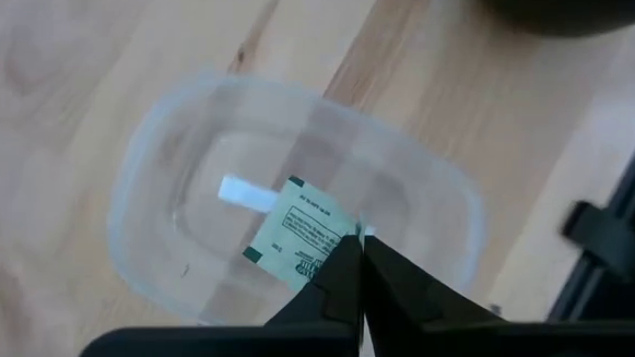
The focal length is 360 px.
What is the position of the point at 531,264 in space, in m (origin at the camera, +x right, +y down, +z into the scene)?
(0.134, 0.054, 0.216)

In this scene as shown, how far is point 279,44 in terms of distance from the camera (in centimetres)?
18.5

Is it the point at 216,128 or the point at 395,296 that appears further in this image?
the point at 216,128

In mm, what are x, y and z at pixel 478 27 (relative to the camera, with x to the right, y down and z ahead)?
(90, -85, 197)

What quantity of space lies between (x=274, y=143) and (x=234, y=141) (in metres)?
0.021

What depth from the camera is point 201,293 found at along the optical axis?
0.624 ft

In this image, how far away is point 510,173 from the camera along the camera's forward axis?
20.8cm

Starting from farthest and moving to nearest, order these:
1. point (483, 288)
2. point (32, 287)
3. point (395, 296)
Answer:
point (483, 288) > point (32, 287) > point (395, 296)

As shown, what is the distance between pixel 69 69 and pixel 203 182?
8.3 centimetres

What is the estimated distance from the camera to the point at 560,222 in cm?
21.6

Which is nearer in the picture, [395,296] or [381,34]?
[395,296]

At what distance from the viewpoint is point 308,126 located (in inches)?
7.49

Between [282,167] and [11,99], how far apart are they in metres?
0.133

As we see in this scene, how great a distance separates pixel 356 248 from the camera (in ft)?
0.306

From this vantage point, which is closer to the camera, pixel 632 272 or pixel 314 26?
pixel 314 26

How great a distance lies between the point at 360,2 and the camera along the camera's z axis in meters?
0.188

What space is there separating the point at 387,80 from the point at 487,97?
2.40 inches

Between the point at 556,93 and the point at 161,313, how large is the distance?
258mm

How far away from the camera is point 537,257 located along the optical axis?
21.6 centimetres

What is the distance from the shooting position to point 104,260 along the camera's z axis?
0.601 ft

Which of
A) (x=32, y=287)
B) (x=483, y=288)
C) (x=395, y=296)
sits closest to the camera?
(x=395, y=296)

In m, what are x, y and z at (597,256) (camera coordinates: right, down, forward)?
(0.176, 0.049, 0.216)

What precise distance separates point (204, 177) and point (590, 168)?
23.0cm
